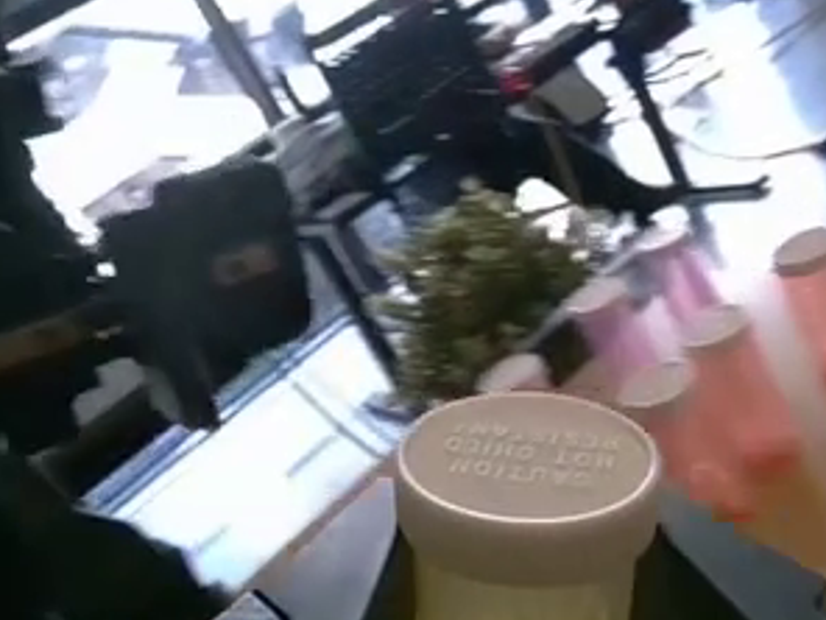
The span of the white cap at pixel 528,470 from edge to edge is 2.4cm.
The white cap at pixel 528,470 is at a depth of 8.6cm.
